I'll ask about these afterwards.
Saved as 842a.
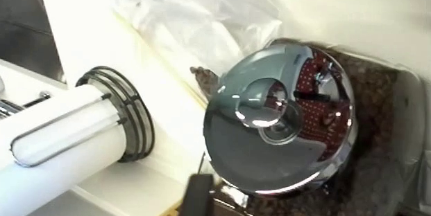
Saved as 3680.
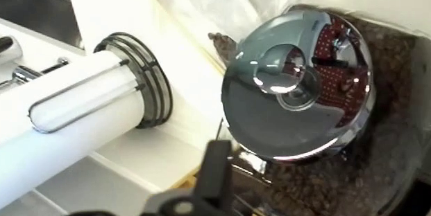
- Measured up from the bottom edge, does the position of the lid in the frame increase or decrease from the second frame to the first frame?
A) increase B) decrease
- B
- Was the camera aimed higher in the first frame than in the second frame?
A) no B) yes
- B
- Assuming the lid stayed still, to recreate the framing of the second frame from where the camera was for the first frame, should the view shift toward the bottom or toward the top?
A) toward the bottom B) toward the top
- A
